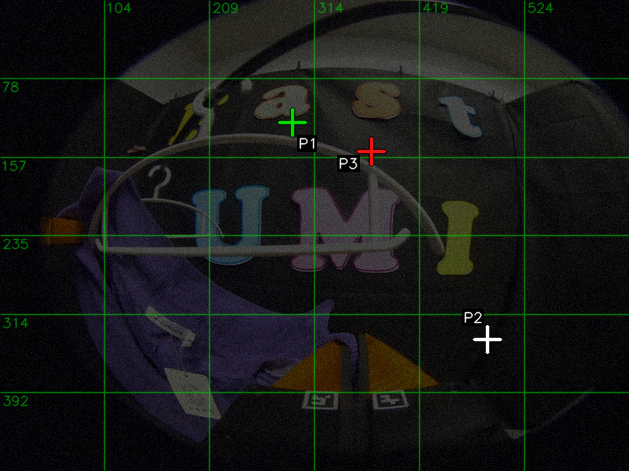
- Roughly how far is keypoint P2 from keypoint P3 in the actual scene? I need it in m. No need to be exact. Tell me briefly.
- 1.01 metres or so.
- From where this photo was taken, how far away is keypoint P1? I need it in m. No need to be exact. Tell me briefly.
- Keypoint P1 sits about 0.68 metres away.
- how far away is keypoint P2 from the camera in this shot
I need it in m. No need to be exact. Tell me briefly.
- It's roughly 0.56 metres from the lens.
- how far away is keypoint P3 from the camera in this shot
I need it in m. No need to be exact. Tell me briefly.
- The camera is 0.64 metres from keypoint P3.
